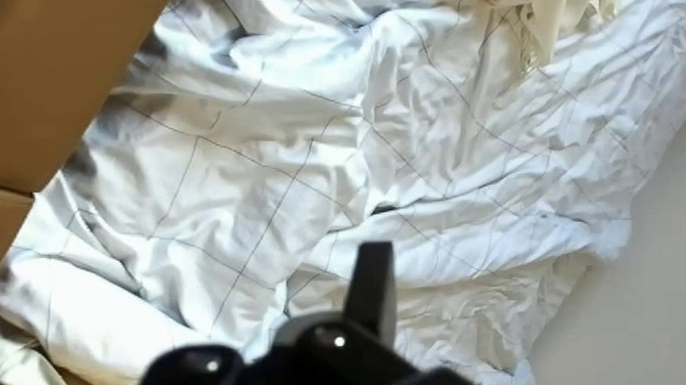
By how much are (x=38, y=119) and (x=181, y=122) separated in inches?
12.93

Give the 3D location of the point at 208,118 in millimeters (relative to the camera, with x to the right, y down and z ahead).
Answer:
(-171, -97, 983)

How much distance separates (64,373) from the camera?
3.215ft

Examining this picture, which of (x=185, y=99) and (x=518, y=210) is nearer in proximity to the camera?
(x=185, y=99)

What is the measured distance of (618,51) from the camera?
4.037 ft

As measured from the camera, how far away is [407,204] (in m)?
1.22

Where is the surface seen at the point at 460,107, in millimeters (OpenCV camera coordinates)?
(190, -137, 1150)

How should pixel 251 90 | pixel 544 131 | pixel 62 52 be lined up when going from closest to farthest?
pixel 62 52 < pixel 251 90 < pixel 544 131

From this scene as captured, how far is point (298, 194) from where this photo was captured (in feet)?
3.53

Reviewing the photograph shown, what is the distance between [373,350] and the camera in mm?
114

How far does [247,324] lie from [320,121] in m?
0.32

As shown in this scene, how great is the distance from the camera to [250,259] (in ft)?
3.46

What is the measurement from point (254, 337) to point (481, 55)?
557 mm

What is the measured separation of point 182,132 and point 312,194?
0.669 feet

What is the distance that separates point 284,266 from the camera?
3.526 feet

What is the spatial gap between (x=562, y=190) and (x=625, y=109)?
0.20 meters

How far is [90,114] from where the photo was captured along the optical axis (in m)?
0.69

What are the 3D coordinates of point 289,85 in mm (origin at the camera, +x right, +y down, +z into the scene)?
(-65, -135, 931)

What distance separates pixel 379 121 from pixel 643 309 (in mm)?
816

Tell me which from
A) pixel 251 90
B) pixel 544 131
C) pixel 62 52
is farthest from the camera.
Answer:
pixel 544 131

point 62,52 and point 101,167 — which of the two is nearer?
point 62,52

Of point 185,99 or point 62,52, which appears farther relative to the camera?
point 185,99

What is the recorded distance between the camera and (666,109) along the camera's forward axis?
1376 millimetres
